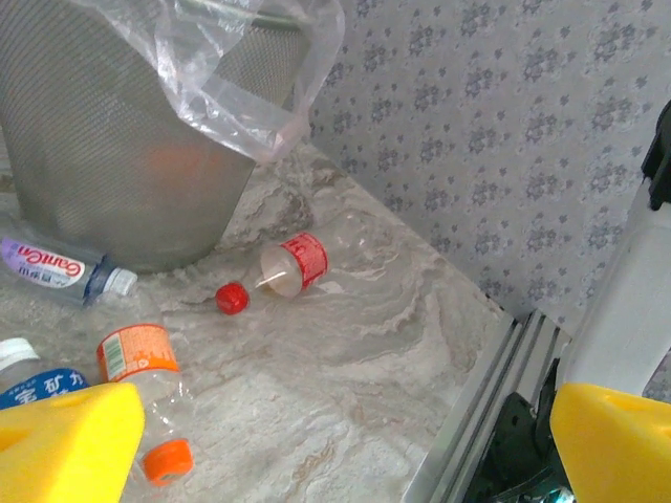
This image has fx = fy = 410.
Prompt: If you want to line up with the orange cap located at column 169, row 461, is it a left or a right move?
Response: left

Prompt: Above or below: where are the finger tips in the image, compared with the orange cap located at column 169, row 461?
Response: above

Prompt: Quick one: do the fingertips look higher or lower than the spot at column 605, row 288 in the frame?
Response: lower

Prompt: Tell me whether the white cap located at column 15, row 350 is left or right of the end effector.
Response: left

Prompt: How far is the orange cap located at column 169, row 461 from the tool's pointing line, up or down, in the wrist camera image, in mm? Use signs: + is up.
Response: -175

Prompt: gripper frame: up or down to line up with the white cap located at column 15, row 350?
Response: down

